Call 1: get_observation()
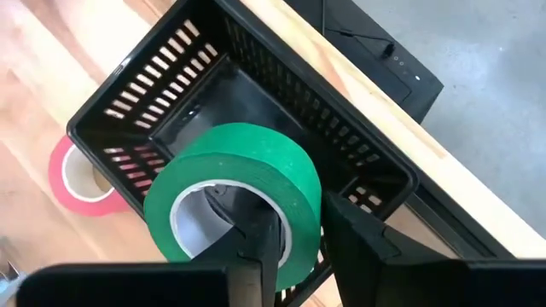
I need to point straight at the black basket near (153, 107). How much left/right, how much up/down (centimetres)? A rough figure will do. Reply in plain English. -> In its own frame, the gripper should go toward the black basket near (153, 107) by 9cm left and 2cm up.
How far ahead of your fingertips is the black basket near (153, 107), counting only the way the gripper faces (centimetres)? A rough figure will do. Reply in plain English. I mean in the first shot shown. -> The fingertips would come level with the black basket near (153, 107) after a forward move of 9cm.
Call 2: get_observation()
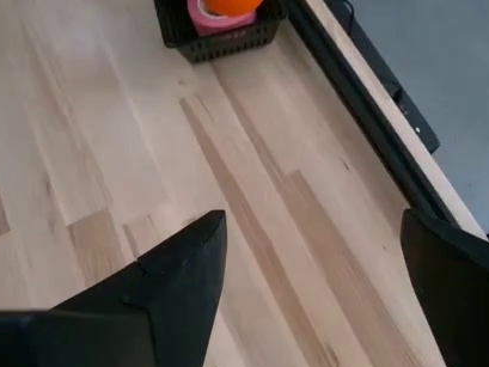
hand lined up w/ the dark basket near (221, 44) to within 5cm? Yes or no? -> No
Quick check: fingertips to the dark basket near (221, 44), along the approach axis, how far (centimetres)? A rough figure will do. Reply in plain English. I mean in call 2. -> Measured along the approach axis, the fingertips are short of the dark basket near (221, 44) by 28cm.
